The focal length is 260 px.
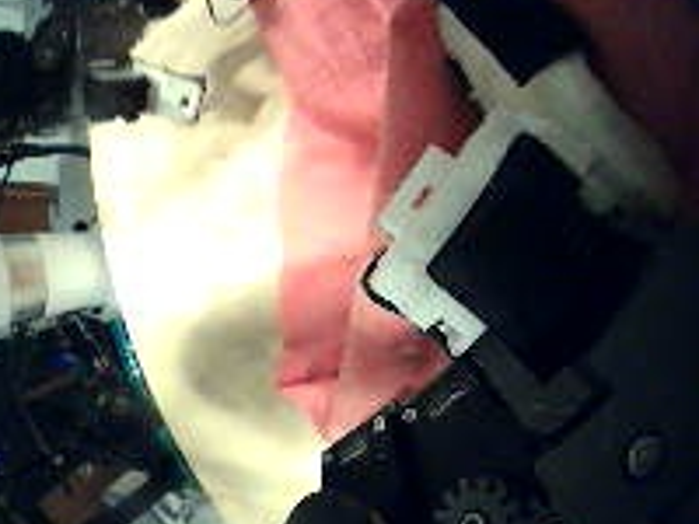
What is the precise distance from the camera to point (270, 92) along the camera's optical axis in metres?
0.179

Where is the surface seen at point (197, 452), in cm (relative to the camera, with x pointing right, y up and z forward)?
(-16.7, -22.9, 23.4)

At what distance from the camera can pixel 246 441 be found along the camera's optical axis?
0.221m

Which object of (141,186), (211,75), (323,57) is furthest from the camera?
(141,186)

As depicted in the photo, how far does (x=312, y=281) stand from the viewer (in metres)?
0.165

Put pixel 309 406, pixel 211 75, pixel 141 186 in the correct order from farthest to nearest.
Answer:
1. pixel 141 186
2. pixel 211 75
3. pixel 309 406

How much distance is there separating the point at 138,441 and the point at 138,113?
1.568 feet

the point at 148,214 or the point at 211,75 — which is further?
the point at 148,214

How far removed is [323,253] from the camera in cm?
16.2

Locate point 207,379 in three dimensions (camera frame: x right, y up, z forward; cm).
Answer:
(-13.1, -11.5, 21.7)

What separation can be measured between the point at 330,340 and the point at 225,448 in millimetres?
200

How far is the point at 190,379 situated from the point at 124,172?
23.1cm

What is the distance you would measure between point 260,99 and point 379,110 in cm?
11.4

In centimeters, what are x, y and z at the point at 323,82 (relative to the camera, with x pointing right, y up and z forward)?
(-1.1, 9.4, 12.0)

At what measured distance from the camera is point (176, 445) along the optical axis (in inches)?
11.77

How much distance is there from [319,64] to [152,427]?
0.502 meters

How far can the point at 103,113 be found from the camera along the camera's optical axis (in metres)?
0.076

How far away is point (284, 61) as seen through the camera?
11.7 cm

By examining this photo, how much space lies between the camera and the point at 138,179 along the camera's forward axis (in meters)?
0.203

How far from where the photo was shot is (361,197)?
0.517 ft

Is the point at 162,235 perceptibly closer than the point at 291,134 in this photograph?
No

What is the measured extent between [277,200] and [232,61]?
0.459 ft

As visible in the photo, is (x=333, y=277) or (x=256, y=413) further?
(x=256, y=413)
